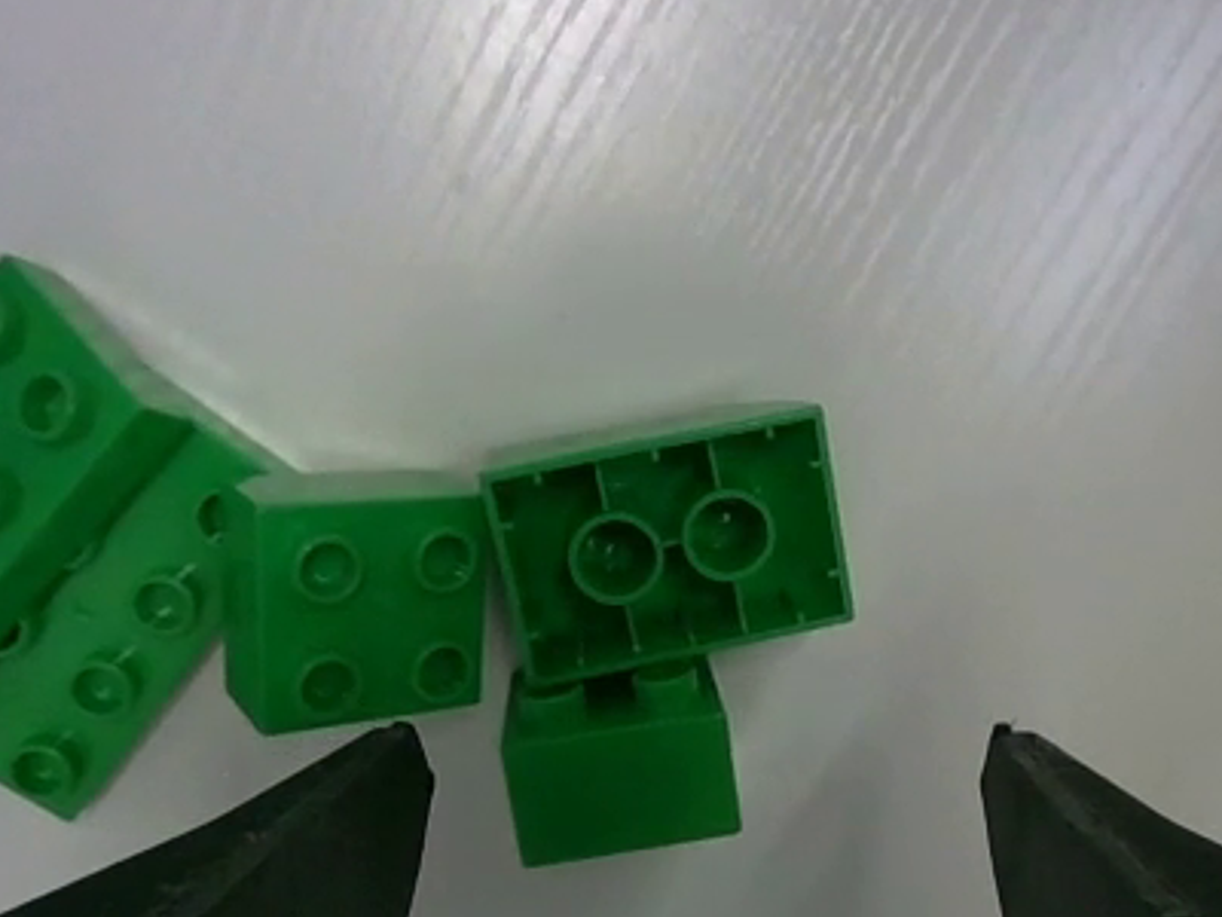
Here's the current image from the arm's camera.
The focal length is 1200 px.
Operator: If a caption for this image read 'the small green block at (624,771) is on the left, the small square green brick at (355,600) is on the right', would the caption contain an error?
Robot: yes
Operator: Looking from the camera, on which side of the small green block at (624,771) would you fail to find the small square green brick at (355,600), left or right?
Robot: right
Operator: Would the small green block at (624,771) have a smaller row number than the small square green brick at (355,600) in an image array where row 0 is the top?
Robot: no
